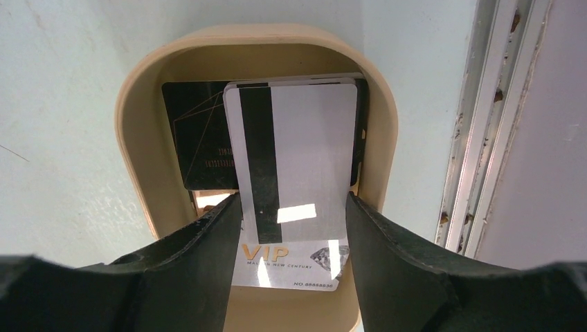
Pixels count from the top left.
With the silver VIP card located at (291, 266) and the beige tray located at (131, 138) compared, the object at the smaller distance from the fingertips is the silver VIP card.
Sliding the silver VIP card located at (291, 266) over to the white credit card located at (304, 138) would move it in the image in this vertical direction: up.
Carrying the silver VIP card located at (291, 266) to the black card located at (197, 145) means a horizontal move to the left in the frame.
